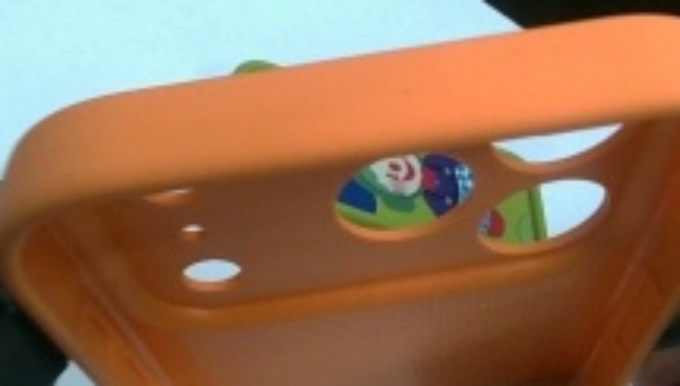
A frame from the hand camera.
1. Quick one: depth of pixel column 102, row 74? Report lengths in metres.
0.274
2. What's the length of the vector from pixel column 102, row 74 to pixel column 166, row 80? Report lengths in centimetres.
2.6
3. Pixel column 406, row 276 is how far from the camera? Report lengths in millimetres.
84
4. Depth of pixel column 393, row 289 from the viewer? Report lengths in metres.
0.084
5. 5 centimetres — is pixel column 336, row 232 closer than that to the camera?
no
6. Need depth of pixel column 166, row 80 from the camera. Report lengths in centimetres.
28.5
